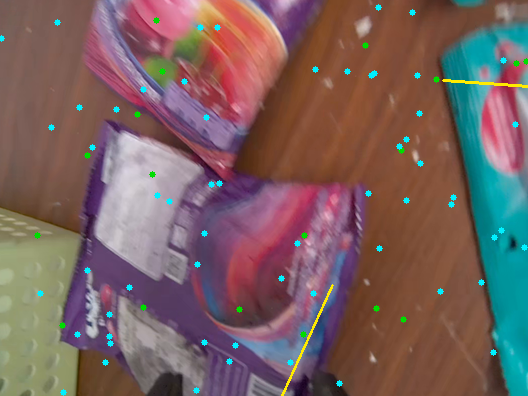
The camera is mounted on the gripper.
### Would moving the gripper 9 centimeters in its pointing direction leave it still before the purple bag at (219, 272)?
no

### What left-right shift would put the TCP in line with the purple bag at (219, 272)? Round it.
left: 1 centimeter

